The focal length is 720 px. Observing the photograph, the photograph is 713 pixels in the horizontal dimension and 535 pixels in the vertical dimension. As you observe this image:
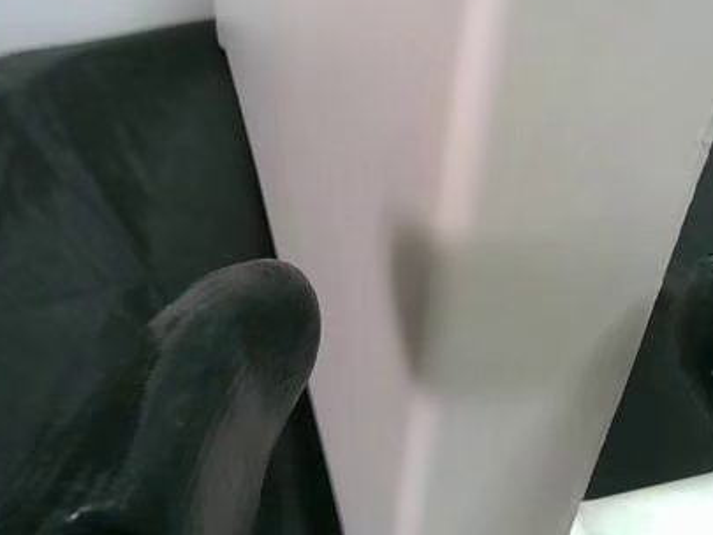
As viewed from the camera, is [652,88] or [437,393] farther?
[437,393]

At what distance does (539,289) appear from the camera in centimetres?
10.2

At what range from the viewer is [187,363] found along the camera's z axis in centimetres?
7.1

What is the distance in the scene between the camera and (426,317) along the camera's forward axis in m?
0.107

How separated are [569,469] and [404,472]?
32 millimetres

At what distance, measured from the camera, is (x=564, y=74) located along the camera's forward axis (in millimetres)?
82

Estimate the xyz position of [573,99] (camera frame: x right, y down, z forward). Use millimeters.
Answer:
(27, -21, 84)

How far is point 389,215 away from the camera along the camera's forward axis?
0.124 metres

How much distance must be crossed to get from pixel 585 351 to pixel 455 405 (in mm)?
23

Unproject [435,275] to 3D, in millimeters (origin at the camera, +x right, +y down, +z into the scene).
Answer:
(11, 1, 101)

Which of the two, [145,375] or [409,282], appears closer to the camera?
[145,375]

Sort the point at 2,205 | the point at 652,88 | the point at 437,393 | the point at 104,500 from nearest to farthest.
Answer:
1. the point at 104,500
2. the point at 652,88
3. the point at 437,393
4. the point at 2,205

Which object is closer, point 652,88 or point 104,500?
point 104,500

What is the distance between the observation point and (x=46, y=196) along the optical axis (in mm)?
367

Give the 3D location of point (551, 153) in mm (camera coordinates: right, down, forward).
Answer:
(25, -15, 88)

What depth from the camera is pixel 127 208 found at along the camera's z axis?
0.360 meters

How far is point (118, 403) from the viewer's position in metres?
0.066

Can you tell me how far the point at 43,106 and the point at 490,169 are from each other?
1.346 feet

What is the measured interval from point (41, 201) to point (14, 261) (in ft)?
0.171

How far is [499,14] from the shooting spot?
7.8 centimetres

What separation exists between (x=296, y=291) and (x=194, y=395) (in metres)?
0.034

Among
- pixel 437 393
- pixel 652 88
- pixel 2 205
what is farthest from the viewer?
pixel 2 205
